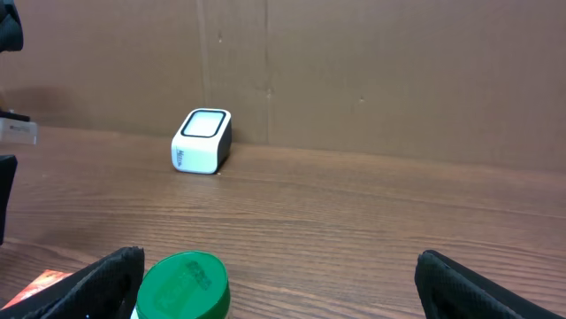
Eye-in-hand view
**Specify the displacement of the fingertips to the green lid located at x=183, y=291, resolved along the gripper's left-right, up-down and forward-back axes.
(a) right by 7.0 centimeters / down by 10.0 centimeters / forward by 7.4 centimeters
(b) left by 7.0 centimeters / down by 10.0 centimeters / forward by 7.4 centimeters
(c) right by 7.0 centimeters / up by 10.0 centimeters / forward by 7.4 centimeters
(d) left by 7.0 centimeters / up by 10.0 centimeters / forward by 7.4 centimeters**
b

**The gripper needs to line up with the red packet located at x=51, y=276; what side-to-side move does that take?
(a) left by 22.8 centimeters
(b) right by 22.8 centimeters**
a

**Going 6 centimeters along the direction the fingers point: short of the red packet located at x=51, y=276 still?
(a) Yes
(b) No**
a

**To aim straight at the red packet located at x=51, y=276, how far up or down in the gripper frame should the gripper travel?
(a) down by 15.2 centimeters
(b) up by 15.2 centimeters**
a

